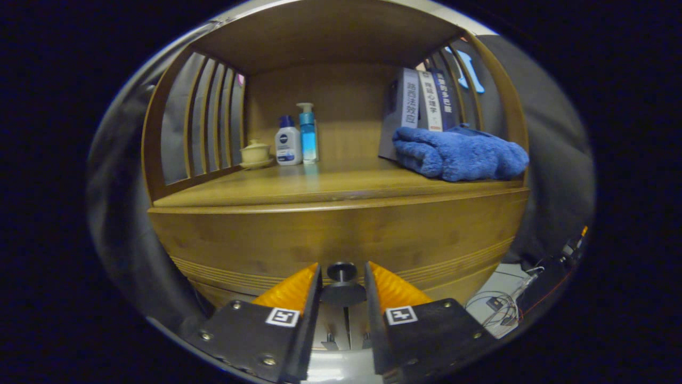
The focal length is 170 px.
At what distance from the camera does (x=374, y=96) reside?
1.409 ft

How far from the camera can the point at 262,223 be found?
0.126 m

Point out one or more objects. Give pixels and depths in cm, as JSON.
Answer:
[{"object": "blue towel", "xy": [459, 153], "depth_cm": 14.1}, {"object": "blue pump bottle", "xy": [308, 134], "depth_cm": 39.5}, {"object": "lidded cup", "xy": [256, 153], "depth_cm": 37.1}, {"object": "white bottle", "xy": [288, 143], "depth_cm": 38.0}]

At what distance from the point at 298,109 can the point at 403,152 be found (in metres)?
0.362

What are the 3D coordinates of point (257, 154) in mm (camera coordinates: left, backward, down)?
(212, -372, -122)

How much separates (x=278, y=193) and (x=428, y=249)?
151 mm

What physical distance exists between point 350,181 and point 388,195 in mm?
50

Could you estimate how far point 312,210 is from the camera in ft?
0.417

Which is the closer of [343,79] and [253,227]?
[253,227]

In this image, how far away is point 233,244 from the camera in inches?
5.11

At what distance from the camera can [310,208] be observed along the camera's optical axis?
0.128 metres

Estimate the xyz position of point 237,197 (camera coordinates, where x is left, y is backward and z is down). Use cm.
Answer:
(10.1, -14.2, -0.2)

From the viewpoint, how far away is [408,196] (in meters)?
0.143

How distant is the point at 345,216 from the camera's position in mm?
129

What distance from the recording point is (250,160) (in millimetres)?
373

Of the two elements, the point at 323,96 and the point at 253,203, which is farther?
the point at 323,96

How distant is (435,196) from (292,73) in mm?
546
